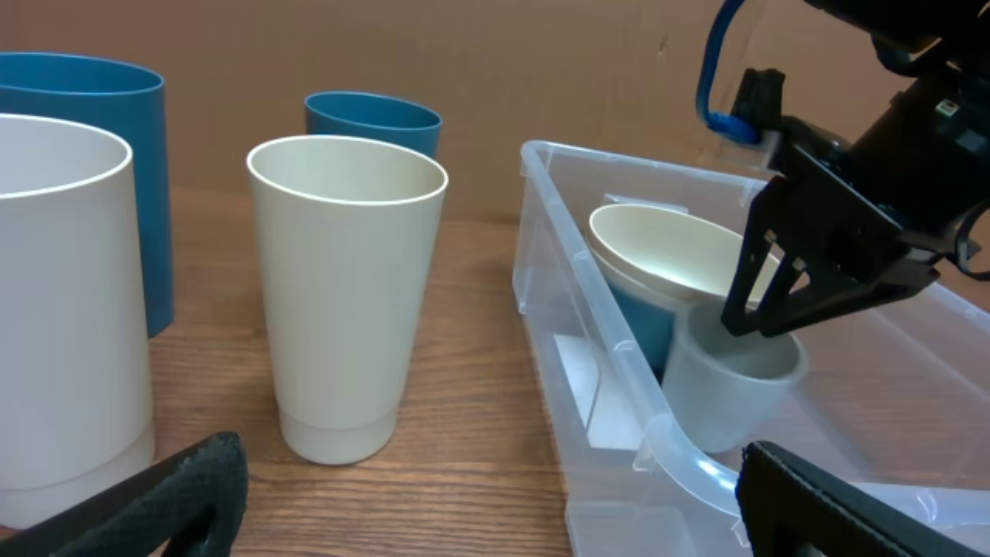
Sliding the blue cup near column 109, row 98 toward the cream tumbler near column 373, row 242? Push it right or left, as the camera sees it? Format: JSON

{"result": "right"}

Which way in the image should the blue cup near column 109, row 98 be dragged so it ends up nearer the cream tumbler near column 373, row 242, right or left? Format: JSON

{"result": "right"}

